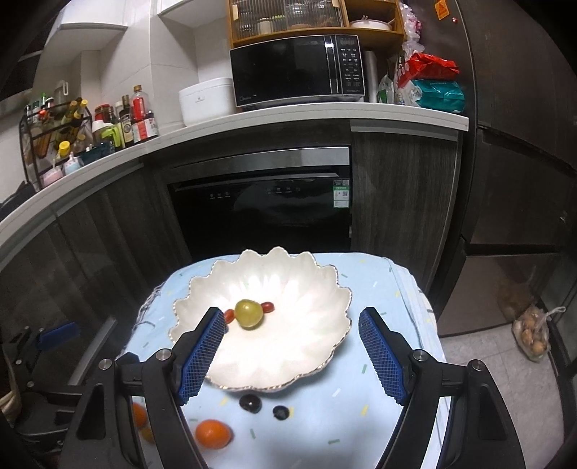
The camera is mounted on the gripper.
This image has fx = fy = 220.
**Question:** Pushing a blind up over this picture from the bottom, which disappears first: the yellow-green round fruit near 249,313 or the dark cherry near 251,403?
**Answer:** the dark cherry

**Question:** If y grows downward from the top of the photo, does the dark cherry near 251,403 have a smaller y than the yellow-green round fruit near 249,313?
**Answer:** no

